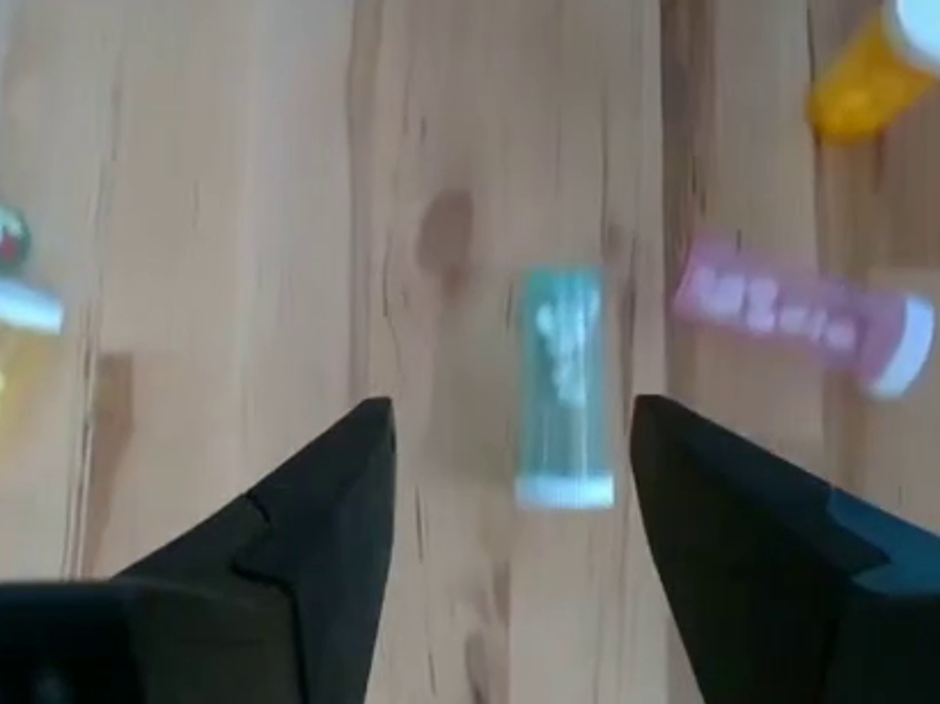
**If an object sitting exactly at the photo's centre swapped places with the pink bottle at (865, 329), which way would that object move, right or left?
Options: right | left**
right

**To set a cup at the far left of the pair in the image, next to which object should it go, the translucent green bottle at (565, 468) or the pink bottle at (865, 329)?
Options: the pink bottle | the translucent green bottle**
the translucent green bottle

